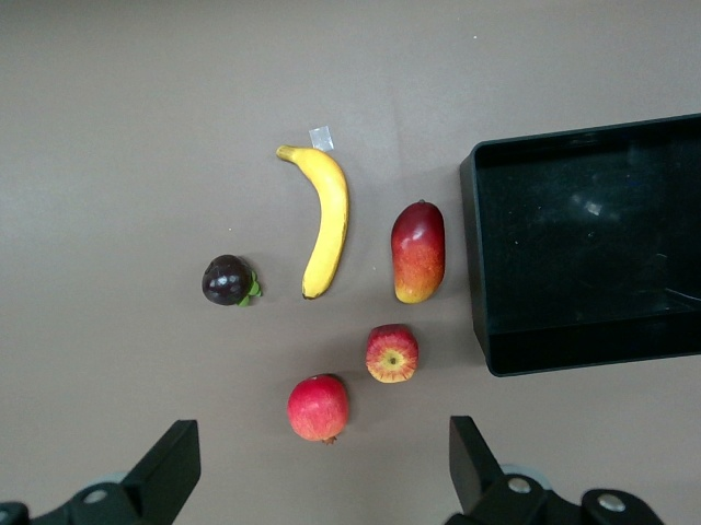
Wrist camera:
- Using depth, how far is the apple at [393, 352] from the box at [482, 275]? [m] Just the number.
= 0.140
- Which is the closer of the two, the box at [482, 275] or the fruit at [318, 408]?
= box
- Measure the banana at [326, 219] to the fruit at [318, 408], straight line. [m] Just the number.
= 0.228
- Find the depth of the banana at [326, 219]. [m] Just the number.
= 0.503
- What distance separates the apple at [393, 352] from the camera? [m] Just the number.
= 0.498
- Depth reading at the surface at [466, 290]? [m] Just the number.
= 0.542
- Work out how far the surface at [478, 358] is from the camera's viewpoint. [m] Just the number.
= 0.553
